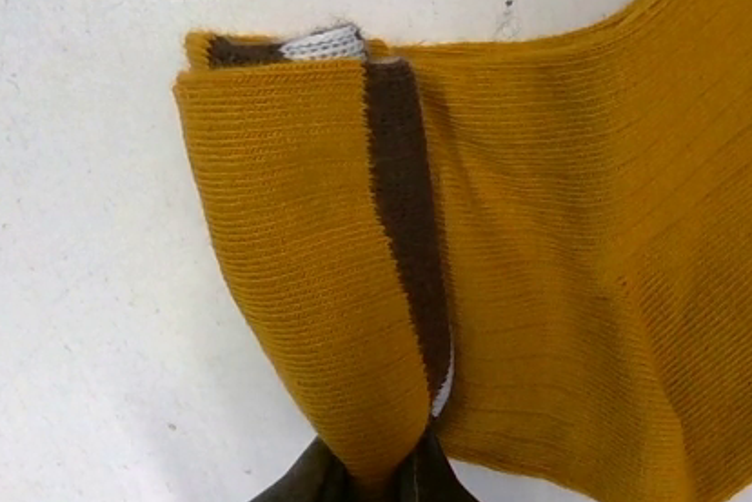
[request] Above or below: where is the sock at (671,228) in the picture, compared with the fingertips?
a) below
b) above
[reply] b)
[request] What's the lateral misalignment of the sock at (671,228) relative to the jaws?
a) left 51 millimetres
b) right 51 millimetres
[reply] b)
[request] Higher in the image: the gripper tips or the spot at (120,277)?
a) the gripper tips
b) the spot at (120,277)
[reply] b)
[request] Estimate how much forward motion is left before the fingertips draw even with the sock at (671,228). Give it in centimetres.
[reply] 1.4 centimetres
